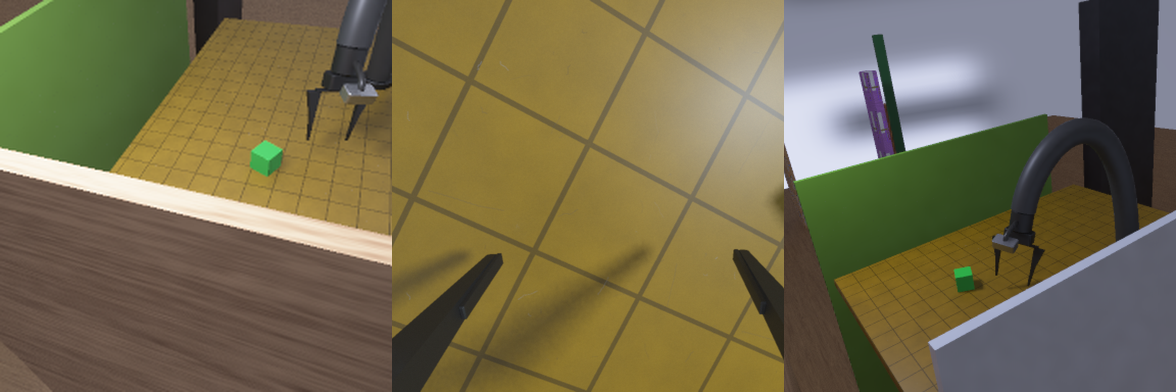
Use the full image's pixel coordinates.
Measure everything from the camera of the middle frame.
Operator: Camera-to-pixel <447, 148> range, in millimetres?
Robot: Roughly 167 millimeters.
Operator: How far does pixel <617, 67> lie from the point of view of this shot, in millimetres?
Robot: 163 millimeters.
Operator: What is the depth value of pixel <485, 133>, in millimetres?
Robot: Estimated at 167 millimeters.
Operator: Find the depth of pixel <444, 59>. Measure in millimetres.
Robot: Close to 162 millimeters.
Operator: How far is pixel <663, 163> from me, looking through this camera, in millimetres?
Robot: Its depth is about 170 millimeters.
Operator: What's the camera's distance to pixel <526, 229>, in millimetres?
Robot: Its depth is about 174 millimeters.
